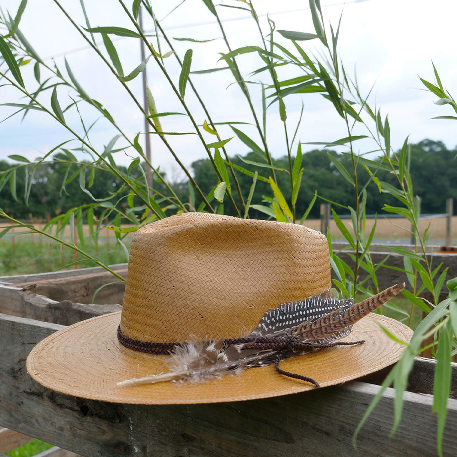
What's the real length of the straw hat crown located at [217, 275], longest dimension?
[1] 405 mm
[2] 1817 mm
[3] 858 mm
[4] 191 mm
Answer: [4]
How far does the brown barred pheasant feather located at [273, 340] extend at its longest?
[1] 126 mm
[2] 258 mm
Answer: [2]
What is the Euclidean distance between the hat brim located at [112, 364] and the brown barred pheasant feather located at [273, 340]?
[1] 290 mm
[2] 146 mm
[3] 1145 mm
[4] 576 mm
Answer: [2]
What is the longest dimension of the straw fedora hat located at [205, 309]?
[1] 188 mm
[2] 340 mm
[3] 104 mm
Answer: [2]
